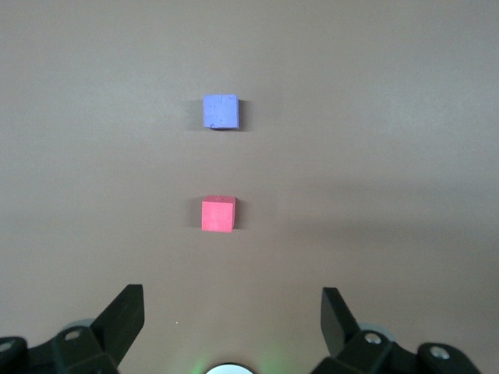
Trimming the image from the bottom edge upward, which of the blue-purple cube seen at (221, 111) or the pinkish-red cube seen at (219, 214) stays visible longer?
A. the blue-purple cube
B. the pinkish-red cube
A
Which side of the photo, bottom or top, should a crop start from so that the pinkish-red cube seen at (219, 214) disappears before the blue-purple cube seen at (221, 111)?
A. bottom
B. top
A
